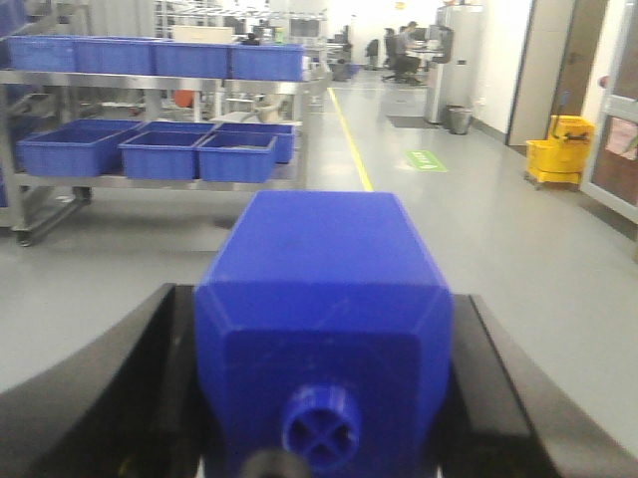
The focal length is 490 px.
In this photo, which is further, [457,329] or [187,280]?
[187,280]

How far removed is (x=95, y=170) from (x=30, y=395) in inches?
94.69

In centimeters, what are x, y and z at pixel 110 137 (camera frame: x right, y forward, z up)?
(-94.8, 238.0, 38.2)

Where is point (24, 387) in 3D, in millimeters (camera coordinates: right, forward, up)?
(-41, 72, -25)

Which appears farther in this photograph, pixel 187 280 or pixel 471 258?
pixel 471 258

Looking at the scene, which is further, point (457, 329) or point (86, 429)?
point (457, 329)

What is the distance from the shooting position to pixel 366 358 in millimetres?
77

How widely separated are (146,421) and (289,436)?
0.023 m

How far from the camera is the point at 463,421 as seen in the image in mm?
74

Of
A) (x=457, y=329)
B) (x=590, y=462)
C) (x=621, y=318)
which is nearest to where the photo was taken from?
(x=590, y=462)

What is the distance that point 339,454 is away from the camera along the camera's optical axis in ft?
0.256

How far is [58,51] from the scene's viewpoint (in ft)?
7.295

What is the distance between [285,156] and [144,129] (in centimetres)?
77.9

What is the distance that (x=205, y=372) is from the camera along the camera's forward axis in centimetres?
8.4

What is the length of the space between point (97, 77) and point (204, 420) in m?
2.410

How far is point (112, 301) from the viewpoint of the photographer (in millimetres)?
1933

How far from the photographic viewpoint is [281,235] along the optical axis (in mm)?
102

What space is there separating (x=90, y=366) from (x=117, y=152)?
2568mm

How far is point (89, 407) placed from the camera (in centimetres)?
6.6

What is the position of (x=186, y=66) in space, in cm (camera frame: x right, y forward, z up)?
(-54.0, 221.4, 67.7)

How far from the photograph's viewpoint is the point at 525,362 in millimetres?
86

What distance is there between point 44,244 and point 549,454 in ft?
8.771

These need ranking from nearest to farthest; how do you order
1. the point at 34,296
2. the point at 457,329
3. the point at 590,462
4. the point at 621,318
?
the point at 590,462 < the point at 457,329 < the point at 34,296 < the point at 621,318
